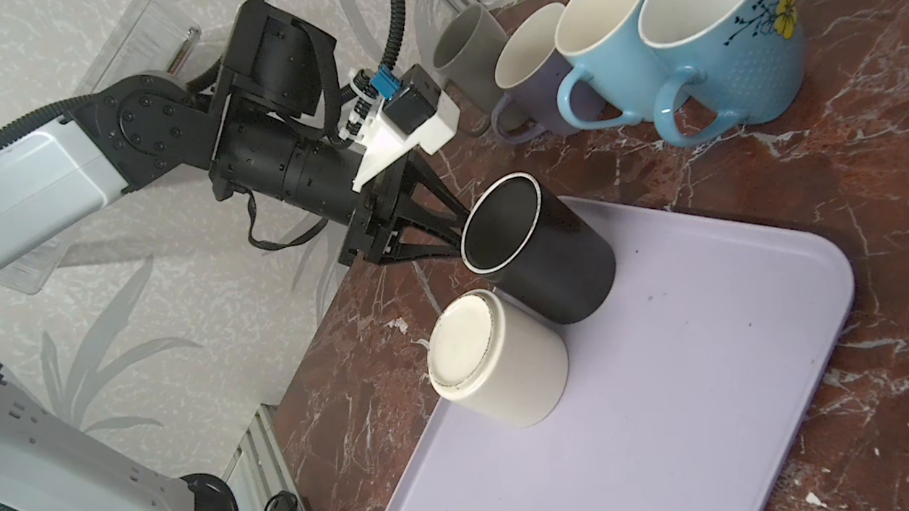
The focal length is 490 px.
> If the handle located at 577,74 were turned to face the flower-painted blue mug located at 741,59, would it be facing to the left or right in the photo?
right
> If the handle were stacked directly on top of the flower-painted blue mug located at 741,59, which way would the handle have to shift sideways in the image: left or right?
right
